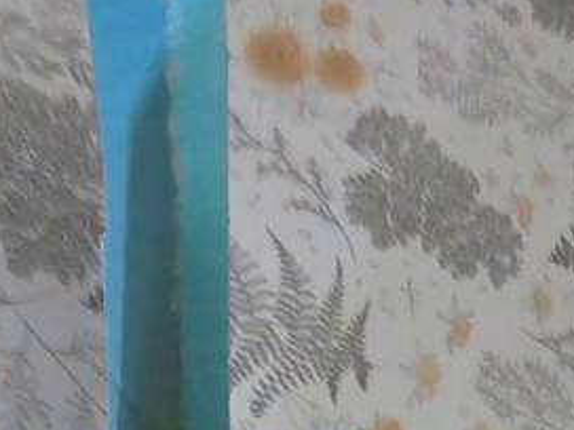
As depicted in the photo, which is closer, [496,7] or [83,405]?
[83,405]

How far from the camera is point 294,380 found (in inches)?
16.99

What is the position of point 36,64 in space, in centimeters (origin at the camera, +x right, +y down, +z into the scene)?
(-13.3, -8.1, 42.3)

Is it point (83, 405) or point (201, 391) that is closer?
point (201, 391)

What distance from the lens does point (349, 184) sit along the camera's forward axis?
0.484m

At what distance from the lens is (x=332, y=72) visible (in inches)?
19.87

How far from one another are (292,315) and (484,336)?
0.391 ft

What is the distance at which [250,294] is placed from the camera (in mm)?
436

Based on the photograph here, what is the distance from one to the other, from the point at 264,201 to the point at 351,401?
0.115 meters

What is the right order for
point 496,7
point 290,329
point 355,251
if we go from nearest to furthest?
point 290,329 < point 355,251 < point 496,7

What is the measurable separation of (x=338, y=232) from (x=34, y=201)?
0.170m

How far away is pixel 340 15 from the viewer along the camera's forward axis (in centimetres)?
52.2

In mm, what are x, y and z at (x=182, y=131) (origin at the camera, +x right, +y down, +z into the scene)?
(-9, -7, 71)

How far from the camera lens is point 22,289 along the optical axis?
15.11 inches

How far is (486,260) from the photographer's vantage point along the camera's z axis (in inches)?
20.02

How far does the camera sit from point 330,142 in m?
0.488

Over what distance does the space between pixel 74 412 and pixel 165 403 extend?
1.052ft

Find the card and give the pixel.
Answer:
(167, 161)
